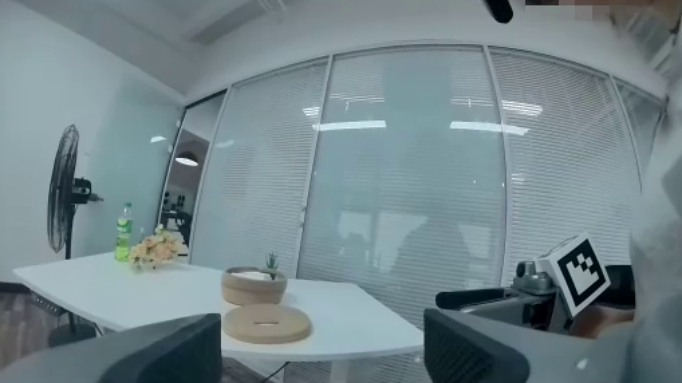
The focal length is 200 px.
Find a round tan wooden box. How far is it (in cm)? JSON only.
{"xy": [253, 285], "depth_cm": 54.7}
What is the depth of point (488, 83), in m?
0.894
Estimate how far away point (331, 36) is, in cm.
134.7
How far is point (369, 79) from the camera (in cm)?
117.9
